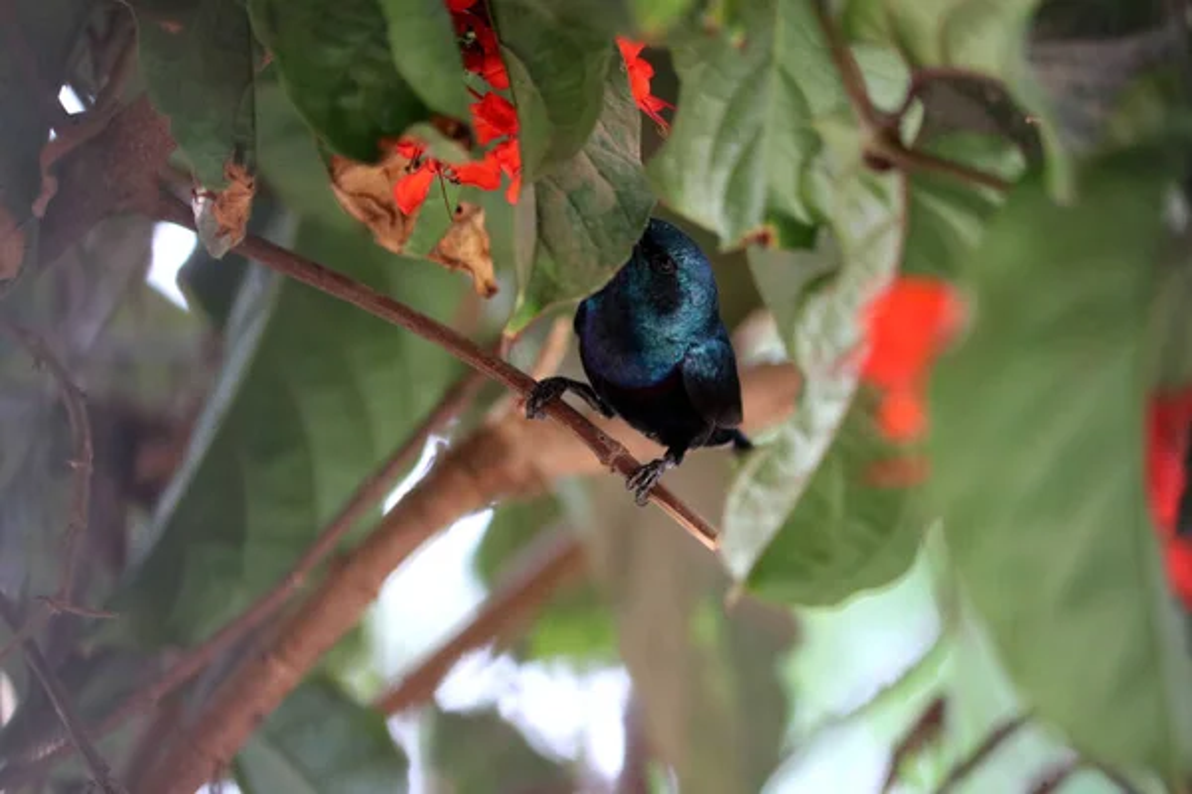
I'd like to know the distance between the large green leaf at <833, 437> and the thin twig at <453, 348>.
Looks like 4.8 in.
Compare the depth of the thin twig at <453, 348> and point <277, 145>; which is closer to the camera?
The thin twig at <453, 348>, I think.
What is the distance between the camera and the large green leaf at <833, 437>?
I'd say 14.5 in.
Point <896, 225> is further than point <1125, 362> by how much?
Roughly 2.4 in.
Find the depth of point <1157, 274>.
Roughly 12.2 in.
